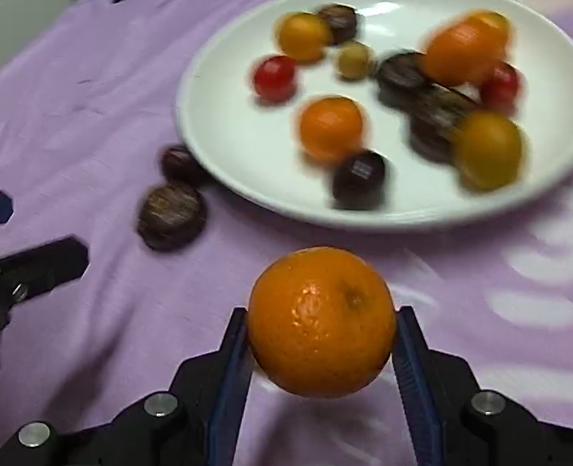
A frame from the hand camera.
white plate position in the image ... (562, 163)
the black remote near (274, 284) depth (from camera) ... not visible
